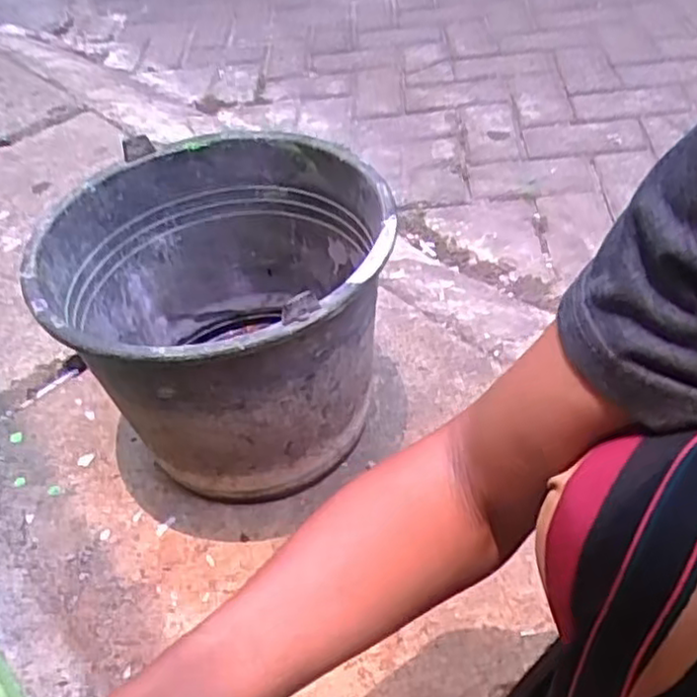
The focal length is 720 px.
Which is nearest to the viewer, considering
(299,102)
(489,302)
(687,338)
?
(687,338)

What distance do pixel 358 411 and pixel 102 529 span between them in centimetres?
27.7

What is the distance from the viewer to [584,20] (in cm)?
180.8

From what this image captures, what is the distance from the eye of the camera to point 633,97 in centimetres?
142.1

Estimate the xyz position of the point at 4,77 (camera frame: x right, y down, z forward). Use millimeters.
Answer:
(-747, -588, 1554)

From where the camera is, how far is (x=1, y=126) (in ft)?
4.508

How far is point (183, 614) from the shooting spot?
0.629m

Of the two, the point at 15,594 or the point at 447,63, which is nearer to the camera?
the point at 15,594

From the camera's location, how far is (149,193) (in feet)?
2.401

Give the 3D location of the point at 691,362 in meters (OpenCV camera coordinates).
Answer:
(0.107, 0.004, 0.224)

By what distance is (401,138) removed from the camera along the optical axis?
143.2cm

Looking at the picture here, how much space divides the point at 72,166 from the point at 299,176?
0.713 meters

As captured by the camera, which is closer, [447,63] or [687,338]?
[687,338]

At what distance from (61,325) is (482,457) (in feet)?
1.166

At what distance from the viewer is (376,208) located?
63.3cm

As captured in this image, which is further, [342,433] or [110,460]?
[110,460]

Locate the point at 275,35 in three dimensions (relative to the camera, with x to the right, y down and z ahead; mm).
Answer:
(-199, -859, 1962)

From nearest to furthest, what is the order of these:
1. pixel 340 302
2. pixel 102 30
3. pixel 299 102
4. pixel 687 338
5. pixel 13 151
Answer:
pixel 687 338 < pixel 340 302 < pixel 13 151 < pixel 299 102 < pixel 102 30

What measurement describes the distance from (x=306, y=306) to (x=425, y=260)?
61.6cm

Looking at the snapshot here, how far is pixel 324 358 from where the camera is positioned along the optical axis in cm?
58.0

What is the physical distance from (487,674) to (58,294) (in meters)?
0.480

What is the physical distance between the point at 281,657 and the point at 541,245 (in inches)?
36.72

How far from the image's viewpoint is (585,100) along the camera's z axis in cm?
143.4
